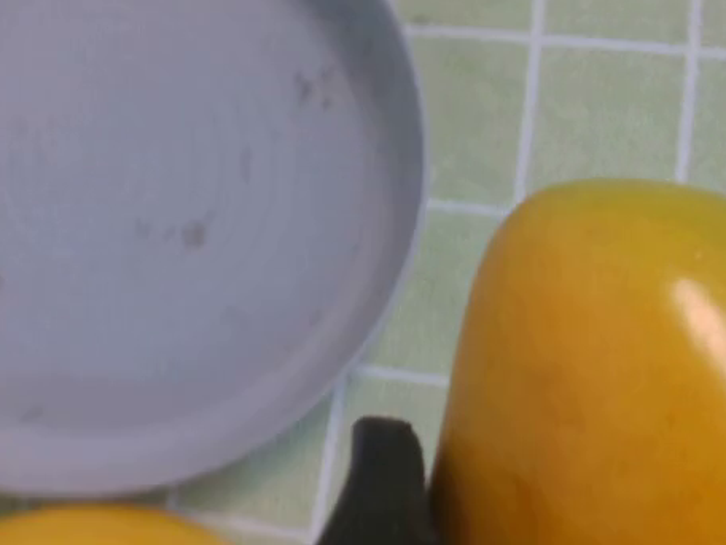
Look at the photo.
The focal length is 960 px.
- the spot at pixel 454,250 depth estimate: 10.2in
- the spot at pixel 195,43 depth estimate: 10.5in
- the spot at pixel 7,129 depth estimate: 10.5in
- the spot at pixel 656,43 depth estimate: 10.3in
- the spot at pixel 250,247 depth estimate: 10.2in
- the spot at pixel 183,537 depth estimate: 9.1in
